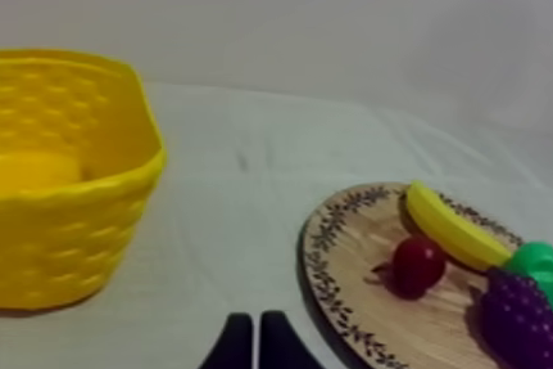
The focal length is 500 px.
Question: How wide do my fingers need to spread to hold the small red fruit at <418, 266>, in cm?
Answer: Roughly 5.3 centimetres.

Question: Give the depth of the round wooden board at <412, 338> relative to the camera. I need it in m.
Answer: Close to 0.391 metres.

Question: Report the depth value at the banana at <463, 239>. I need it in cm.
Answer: About 47.4 centimetres from the camera.

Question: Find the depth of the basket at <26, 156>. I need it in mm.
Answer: Depth: 462 millimetres.

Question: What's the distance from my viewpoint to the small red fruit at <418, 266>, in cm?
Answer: The camera is 41.5 centimetres from the small red fruit at <418, 266>.

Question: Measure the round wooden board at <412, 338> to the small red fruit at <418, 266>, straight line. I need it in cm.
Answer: Just about 6.4 centimetres.

